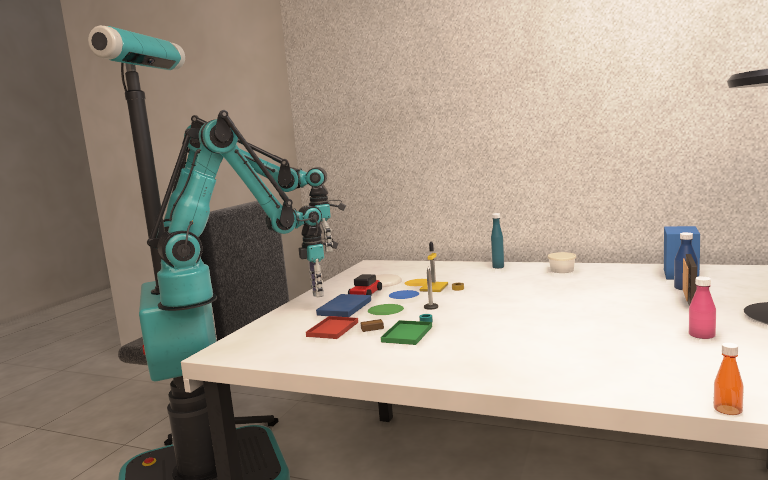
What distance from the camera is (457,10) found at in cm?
231.3

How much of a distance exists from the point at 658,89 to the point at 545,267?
2.559ft

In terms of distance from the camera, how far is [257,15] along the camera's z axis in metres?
2.851

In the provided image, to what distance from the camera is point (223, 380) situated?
1496 millimetres

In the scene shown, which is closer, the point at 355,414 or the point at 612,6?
the point at 612,6

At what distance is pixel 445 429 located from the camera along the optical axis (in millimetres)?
2557

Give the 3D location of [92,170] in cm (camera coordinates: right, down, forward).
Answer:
(-181.7, -43.3, 351.0)

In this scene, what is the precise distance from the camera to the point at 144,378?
342.5 cm

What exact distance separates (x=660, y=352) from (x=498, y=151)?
47.83 inches

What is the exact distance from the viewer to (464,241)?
2.500 meters

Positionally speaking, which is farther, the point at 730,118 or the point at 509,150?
the point at 509,150

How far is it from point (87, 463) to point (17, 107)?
3815 mm

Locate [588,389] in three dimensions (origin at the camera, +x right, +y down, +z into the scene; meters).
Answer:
(0.433, 0.317, 1.193)

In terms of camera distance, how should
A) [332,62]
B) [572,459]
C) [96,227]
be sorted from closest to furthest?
[572,459] < [332,62] < [96,227]

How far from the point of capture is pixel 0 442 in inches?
109.40

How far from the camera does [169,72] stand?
3133mm

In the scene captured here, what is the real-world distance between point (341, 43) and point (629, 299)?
64.38 inches

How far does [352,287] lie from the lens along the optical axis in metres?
2.160

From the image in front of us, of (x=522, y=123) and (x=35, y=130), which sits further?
(x=35, y=130)

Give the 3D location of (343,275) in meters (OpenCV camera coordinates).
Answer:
(-0.170, 0.149, 2.360)

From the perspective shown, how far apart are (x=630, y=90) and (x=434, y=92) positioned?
0.774 meters

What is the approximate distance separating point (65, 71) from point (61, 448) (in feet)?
13.434

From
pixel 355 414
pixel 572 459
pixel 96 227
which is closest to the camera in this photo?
pixel 572 459
